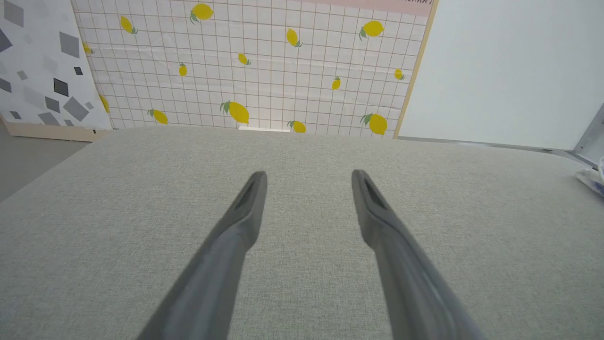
Give me the depth of the surface at [304, 250].
24.5 cm.

I need the actual distance from the surface at [392, 74] to the surface at [477, 136], not the on-screen one.
71.1 cm.

the surface at [477, 136] or the surface at [228, 37] nearer to camera
The surface at [228, 37].

Say the depth of the surface at [339, 53].
85.7 cm.

Let me check the distance from the surface at [357, 131] to the surface at [228, 37].
62.8 cm.

What's the distance to the surface at [357, 131] from the camera position?
102.0 cm.

Would you say the surface at [392, 74] lies more than 200 cm from where the camera is?
No.

How far does the surface at [485, 17] lie from the point of view of this shot?
93.1 cm.

